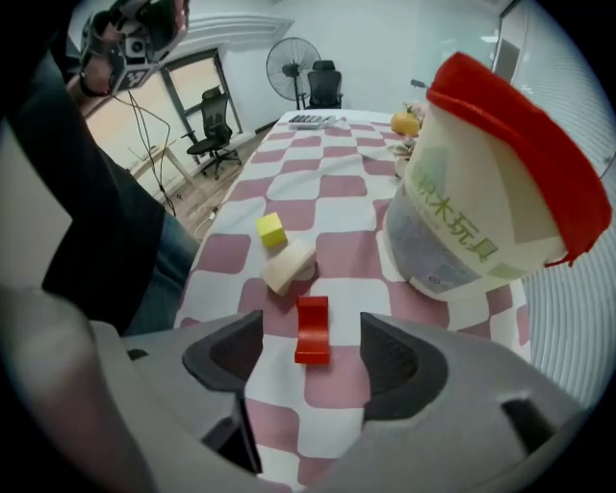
Say how far the red block at (x=312, y=330) is from pixel (x=264, y=127). Measure in centimeters.
Straight line: 350.4 cm.
The checked cloth at (x=338, y=183) is it farther from camera than the red block at (x=312, y=330)?
Yes.
Work out how far the cream block at (x=289, y=266) is from the camera's viewpoint. Measure in centimeters.
I'd say 14.8 cm.
What distance is pixel (x=361, y=304) from the camera at in centimeters?
Roughly 14.7 cm.
How much farther from the viewer is pixel (x=266, y=121) than pixel (x=379, y=199) in centimeters?
216.6 cm more distance.
